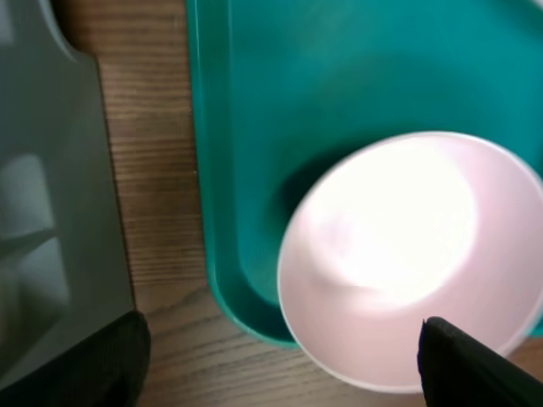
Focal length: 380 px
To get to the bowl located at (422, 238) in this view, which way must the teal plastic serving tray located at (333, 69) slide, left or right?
Right.
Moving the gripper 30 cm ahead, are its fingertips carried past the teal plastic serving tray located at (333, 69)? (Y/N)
Y.
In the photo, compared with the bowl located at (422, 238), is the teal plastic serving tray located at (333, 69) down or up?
Up.
